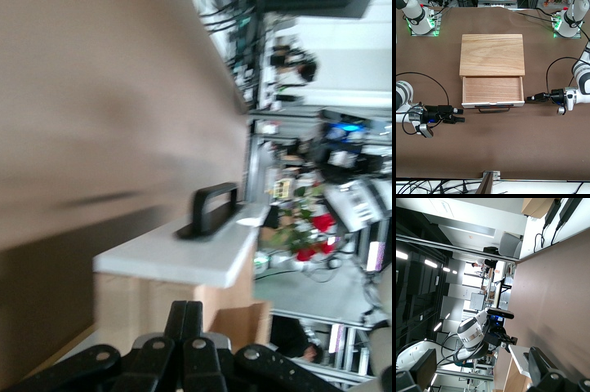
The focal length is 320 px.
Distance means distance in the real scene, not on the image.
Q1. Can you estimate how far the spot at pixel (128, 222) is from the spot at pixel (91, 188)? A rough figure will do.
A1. 108 mm

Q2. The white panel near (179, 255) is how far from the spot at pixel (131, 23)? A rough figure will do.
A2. 330 mm

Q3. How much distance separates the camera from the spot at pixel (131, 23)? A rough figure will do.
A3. 399 mm

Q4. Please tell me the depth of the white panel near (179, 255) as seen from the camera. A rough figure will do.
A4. 200 mm

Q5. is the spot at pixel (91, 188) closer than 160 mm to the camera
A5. no

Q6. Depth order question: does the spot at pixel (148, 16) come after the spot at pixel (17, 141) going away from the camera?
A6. yes

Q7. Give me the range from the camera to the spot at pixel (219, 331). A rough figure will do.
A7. 509 mm

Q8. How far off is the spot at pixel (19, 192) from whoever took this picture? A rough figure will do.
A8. 259 mm

